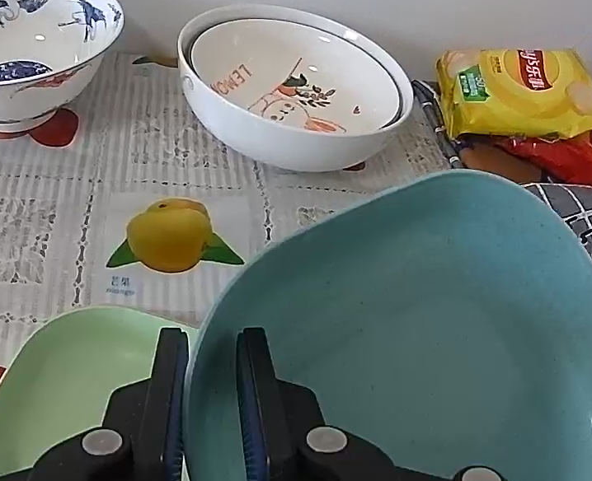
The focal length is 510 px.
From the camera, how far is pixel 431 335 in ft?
0.503

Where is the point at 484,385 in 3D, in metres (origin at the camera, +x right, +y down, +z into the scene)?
(0.062, 0.047, 0.153)

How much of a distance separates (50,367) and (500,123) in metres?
0.431

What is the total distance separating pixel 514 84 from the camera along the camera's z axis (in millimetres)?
457

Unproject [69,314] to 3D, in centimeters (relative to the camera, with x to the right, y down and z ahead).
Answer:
(-11.5, 3.9, 24.1)

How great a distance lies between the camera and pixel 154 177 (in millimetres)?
360

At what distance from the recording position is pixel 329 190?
39.7 centimetres

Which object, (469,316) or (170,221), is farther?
(170,221)

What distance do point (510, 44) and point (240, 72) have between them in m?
0.354

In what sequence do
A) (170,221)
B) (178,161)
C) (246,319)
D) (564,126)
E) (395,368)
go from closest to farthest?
(246,319)
(395,368)
(170,221)
(178,161)
(564,126)

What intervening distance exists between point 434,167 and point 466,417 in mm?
349

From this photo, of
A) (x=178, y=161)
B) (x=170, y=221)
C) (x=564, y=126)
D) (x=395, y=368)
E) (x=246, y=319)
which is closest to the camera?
(x=246, y=319)

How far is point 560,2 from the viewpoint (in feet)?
1.717

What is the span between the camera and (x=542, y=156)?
488 millimetres

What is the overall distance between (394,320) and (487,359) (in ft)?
0.123

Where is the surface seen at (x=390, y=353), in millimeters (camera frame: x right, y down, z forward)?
(29, 33, 147)

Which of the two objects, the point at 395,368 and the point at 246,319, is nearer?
the point at 246,319

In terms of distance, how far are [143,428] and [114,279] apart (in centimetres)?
22.9

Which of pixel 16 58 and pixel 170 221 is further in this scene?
pixel 16 58

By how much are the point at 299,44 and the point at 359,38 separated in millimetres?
57

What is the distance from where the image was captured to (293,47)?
1.512 feet

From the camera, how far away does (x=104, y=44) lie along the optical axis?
341 mm

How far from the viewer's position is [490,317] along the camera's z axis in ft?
0.527
